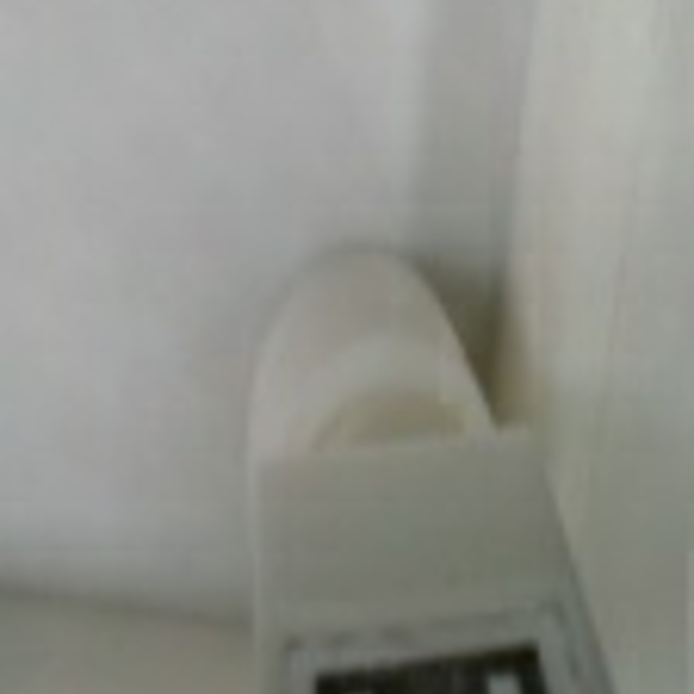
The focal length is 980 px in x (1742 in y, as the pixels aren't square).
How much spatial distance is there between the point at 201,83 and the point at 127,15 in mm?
11

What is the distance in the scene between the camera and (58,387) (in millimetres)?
139

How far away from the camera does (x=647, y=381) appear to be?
12.0cm

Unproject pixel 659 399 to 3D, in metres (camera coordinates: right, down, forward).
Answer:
(0.039, 0.004, 0.120)

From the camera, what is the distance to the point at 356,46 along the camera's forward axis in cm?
13.6

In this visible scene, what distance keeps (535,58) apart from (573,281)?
0.027m

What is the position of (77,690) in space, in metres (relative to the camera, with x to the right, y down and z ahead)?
(-0.037, 0.026, 0.134)

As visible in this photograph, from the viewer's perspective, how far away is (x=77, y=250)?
0.447ft

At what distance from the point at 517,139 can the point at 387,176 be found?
1.9 centimetres

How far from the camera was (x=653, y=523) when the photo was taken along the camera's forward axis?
0.404 ft

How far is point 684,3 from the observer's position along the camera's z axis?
11.3cm

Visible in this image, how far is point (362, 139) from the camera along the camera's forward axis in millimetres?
138

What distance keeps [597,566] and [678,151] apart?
1.21 inches

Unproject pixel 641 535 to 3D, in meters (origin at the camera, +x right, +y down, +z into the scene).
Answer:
(0.038, 0.014, 0.123)

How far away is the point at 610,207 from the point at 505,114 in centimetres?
2.7

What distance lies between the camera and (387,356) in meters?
0.105

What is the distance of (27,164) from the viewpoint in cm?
13.4

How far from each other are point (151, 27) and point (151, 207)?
0.014 metres
